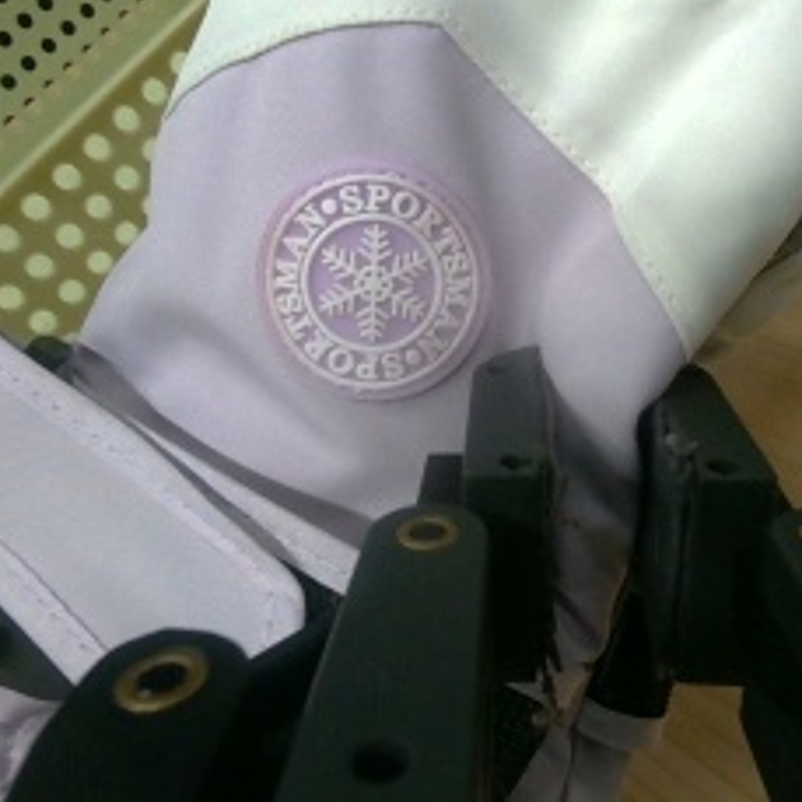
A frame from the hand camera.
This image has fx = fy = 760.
Question: How far off is the round snowflake badge from whoever took this picture? Use inches. No need to be exact. Use a full sentence.
Answer: The camera's distance to the round snowflake badge comes out to 4 inches.

Question: Tell me how wide the round snowflake badge is. Use inches. No need to be exact. Use a full sentence.
Answer: The real width of the round snowflake badge is roughly 1 inch.

